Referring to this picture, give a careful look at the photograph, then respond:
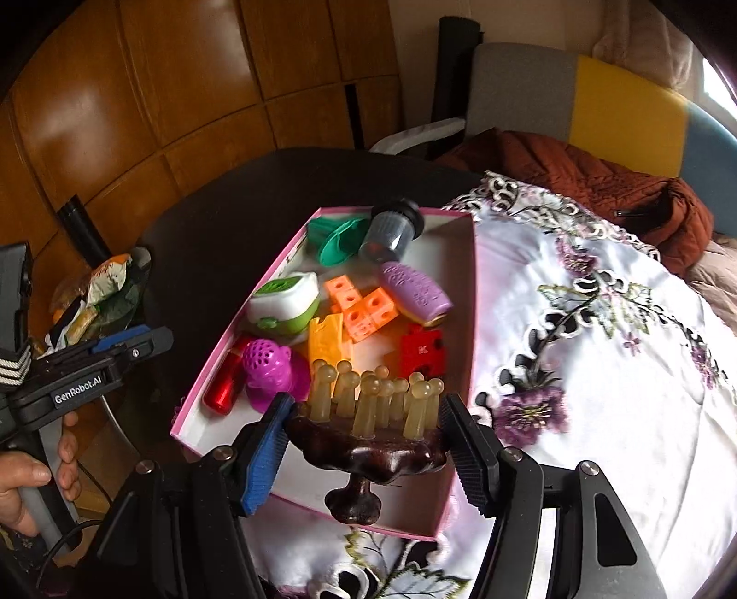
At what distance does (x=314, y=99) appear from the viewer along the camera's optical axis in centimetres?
83.5

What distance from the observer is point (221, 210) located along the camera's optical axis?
0.485m

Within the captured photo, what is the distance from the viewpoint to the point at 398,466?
8.2 centimetres

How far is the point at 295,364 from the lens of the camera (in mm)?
219

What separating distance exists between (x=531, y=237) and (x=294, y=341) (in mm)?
284

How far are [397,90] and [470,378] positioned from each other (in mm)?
1497

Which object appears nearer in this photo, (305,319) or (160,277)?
(305,319)

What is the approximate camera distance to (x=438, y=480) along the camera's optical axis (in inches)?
5.93

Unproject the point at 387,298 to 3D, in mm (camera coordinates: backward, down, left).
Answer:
(-215, -18, -16)

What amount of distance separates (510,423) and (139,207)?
3.245 ft

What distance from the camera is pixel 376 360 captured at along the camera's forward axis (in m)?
0.214

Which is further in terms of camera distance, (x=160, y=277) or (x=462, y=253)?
(x=160, y=277)

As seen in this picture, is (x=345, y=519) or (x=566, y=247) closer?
(x=345, y=519)

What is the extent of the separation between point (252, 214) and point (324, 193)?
0.426 ft

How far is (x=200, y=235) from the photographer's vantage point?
432 mm

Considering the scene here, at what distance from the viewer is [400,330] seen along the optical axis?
22.8cm

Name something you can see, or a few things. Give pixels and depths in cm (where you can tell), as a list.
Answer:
- white embroidered cloth [599,369]: 17.5 cm
- magenta ball toy [270,367]: 18.0 cm
- brown jacket [599,184]
- pink box [470,317]: 20.4 cm
- red cylinder [226,387]: 19.1 cm
- sofa [622,106]

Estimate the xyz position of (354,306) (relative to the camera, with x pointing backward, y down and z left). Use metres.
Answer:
(-0.222, -0.012, 0.009)
